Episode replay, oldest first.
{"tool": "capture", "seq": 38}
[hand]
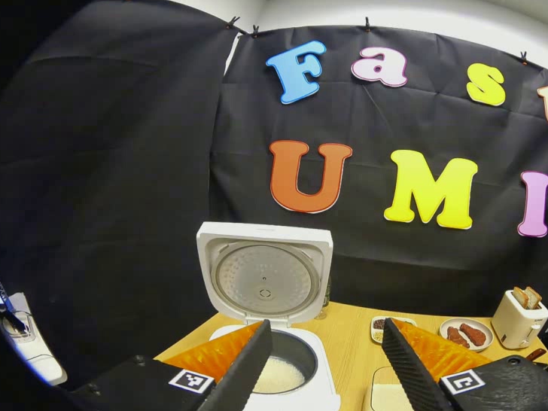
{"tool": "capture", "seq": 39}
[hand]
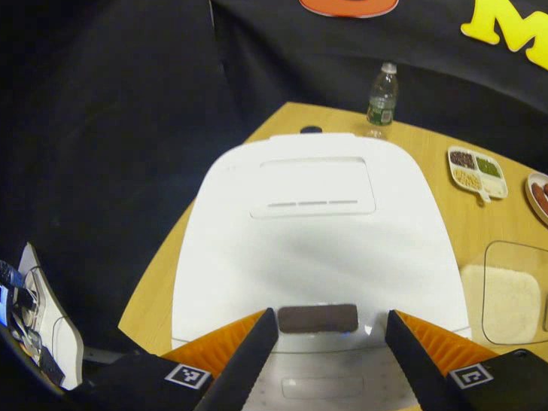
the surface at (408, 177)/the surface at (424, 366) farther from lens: The surface at (408, 177)
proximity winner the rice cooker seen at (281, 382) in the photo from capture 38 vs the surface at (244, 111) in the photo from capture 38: The rice cooker seen at (281, 382) in the photo from capture 38
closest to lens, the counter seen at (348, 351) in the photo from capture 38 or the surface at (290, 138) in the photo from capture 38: The counter seen at (348, 351) in the photo from capture 38
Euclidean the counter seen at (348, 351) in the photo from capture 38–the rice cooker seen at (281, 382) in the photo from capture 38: 21 cm
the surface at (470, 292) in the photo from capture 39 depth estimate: 19 cm
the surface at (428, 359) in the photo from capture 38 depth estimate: 7 cm
